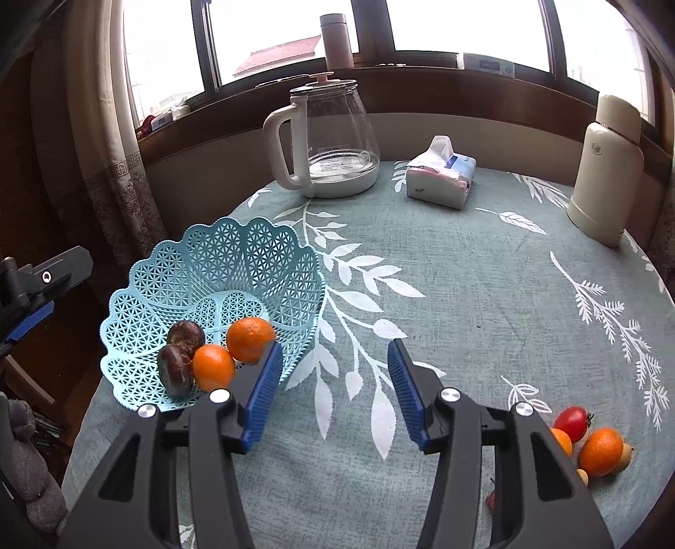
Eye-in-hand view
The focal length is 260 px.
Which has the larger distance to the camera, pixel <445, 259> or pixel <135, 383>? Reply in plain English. The more distant is pixel <445, 259>.
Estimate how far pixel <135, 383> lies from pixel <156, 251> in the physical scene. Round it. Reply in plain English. 15cm
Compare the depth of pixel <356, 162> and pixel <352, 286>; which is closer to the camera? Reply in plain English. Pretty sure it's pixel <352, 286>.
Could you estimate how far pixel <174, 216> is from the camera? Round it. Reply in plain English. Estimated at 85cm.
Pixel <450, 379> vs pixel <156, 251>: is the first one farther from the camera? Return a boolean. False
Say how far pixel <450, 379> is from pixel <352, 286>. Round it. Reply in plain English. About 13cm apart.
